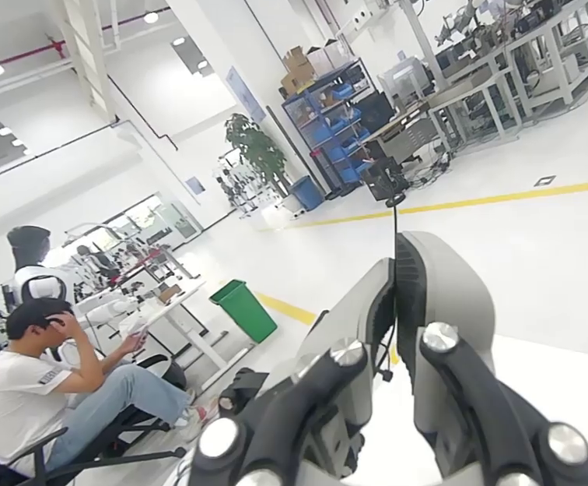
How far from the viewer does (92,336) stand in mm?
2659

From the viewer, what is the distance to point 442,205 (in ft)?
9.324

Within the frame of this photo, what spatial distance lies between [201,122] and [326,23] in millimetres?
2961

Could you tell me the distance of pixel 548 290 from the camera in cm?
132.7

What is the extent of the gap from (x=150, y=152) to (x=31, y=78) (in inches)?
65.18

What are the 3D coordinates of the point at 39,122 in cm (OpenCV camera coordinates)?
(-356.5, -176.7, 654.3)

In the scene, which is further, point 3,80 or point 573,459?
point 3,80

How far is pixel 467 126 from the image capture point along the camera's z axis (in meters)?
3.749

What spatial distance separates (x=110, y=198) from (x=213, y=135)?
6.205ft

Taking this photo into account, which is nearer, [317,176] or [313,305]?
[313,305]

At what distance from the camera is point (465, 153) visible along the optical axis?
3.606 metres

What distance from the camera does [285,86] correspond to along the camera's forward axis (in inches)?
189.31

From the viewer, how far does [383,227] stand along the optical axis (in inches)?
130.72

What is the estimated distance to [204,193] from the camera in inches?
268.34

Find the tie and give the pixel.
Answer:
(396,222)

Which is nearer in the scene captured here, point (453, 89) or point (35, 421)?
point (35, 421)

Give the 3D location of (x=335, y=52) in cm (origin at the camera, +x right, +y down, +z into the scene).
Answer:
(60.7, -253.9, 473.3)

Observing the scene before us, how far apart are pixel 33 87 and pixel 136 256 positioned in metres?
3.046
